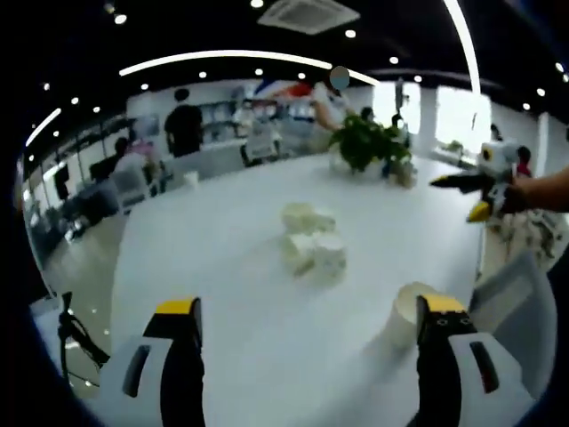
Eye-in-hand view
how far away is the lone paper cup located at (x=407, y=313) from the camera in this shot
In metres, please. Digits only.
0.189
The spot at pixel (x=346, y=199) is how far from the camera in metres? Digits only.
0.722
Tell me how far into the scene the spot at pixel (x=312, y=321) sits, measured from the camera. In metres, please. Digits only.
0.287
In this picture, how far from the camera is the spot at pixel (x=160, y=274) in metres? Digits only.
0.364
checking depth order, the spot at pixel (x=388, y=184) or the spot at pixel (x=369, y=329) nearer the camera?
spot at pixel (x=369, y=329)
Measure the straight-line distance from the lone paper cup located at (x=407, y=313) to the spot at pixel (x=388, y=184). In metres, please. Digits only.
0.818
